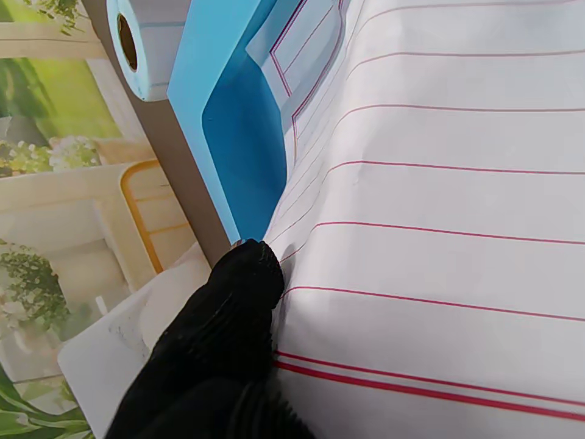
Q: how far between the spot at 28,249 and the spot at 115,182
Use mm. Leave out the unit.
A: 136
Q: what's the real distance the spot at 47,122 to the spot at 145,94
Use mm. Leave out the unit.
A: 302
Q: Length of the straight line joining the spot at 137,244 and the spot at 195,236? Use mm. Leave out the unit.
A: 81
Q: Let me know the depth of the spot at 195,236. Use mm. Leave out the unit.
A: 506
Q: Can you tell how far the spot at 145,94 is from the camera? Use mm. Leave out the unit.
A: 276
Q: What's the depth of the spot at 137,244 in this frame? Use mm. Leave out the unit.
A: 458
